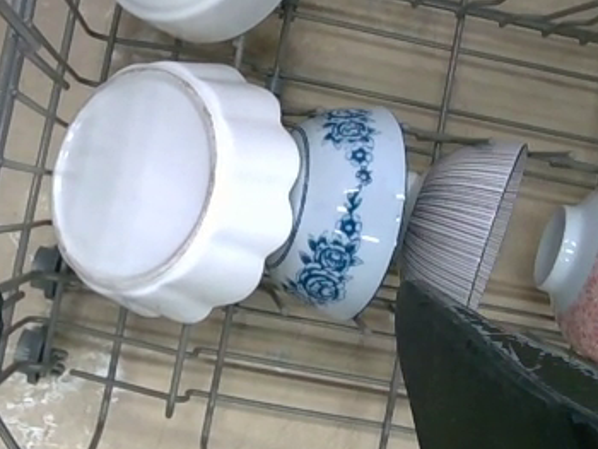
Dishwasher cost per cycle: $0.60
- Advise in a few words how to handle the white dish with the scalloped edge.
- Grip firmly, avoid knocking it
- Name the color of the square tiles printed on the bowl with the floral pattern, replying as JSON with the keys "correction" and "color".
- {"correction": "The bowl is printed with flowers, not square tiles", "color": "blue"}
- Which one is deeper in the image, the white scalloped bowl at x=166, y=186 or the surface at x=552, y=48?
- I'd go with the surface at x=552, y=48.
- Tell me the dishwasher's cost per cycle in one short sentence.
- The dishwasher costs $0.60 per cycle.
- Give the depth of the surface at x=416, y=89 relative to the camera. Use cm.
- Roughly 45.3 cm from the viewpoint.
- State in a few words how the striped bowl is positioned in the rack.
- Tipped on its side
- Would you say the surface at x=316, y=333 is behind the surface at x=212, y=227, depth-wise, from the camera's view? Yes or no?
- yes
- camera to the surface at x=125, y=222 distance pls
Use cm.
- I'd say 31.6 cm.
